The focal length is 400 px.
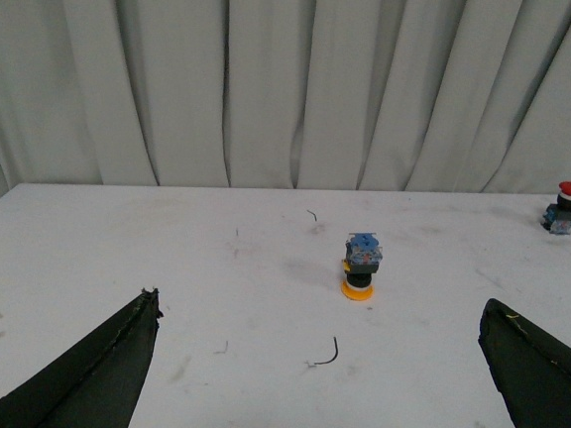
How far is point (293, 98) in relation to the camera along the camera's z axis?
589 mm

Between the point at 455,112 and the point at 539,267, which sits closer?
the point at 539,267

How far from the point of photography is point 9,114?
1.968 ft

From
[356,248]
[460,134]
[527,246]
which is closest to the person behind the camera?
[356,248]

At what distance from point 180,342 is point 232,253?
0.158m

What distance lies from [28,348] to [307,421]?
282 mm

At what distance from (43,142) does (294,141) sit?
1.343 feet

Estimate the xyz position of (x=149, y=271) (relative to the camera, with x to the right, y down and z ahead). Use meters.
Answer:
(-0.172, 0.073, 0.495)

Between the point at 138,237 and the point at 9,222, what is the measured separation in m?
0.202

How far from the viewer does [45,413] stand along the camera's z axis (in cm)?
6.0

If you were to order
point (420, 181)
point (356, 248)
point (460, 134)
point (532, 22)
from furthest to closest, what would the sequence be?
point (420, 181) > point (460, 134) > point (532, 22) > point (356, 248)

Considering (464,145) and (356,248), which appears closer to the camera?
(356,248)

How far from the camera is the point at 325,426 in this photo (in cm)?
33.4

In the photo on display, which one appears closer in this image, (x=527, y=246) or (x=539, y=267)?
(x=539, y=267)

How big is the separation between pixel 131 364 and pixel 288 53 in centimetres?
53.3

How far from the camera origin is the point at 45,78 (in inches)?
22.47

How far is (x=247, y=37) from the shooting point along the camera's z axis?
20.97 inches

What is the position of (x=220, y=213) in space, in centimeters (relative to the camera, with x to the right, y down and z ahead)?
(-10.2, -0.1, 61.9)

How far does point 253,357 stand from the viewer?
391mm

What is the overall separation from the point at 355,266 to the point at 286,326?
0.100 metres

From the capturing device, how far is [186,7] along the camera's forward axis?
1.677 ft

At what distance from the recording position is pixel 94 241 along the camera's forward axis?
1.779ft

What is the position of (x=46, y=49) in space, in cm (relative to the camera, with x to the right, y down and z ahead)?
(-33.8, -23.3, 54.7)
